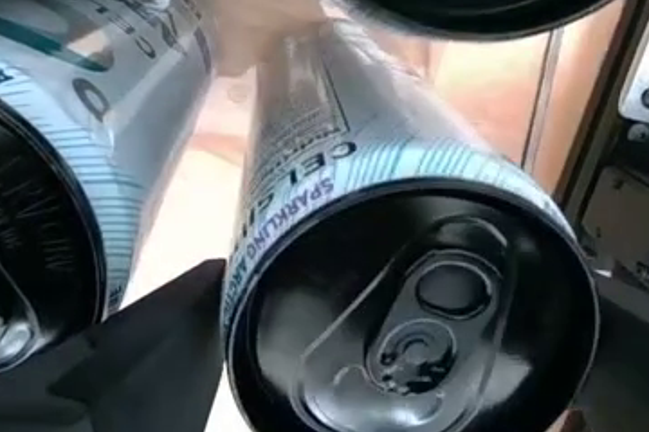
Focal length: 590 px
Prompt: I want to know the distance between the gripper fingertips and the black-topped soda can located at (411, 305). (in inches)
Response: 1.2 in

